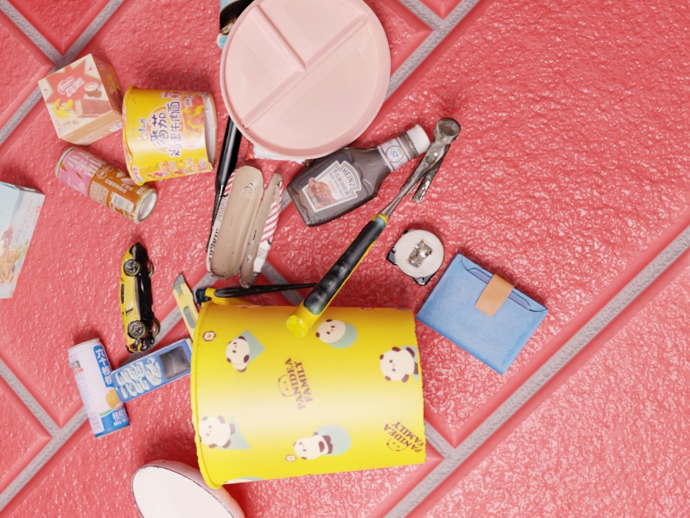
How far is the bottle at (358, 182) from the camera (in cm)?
101.0
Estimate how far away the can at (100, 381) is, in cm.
108.5
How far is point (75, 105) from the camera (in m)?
1.066
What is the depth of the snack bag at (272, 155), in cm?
104.9
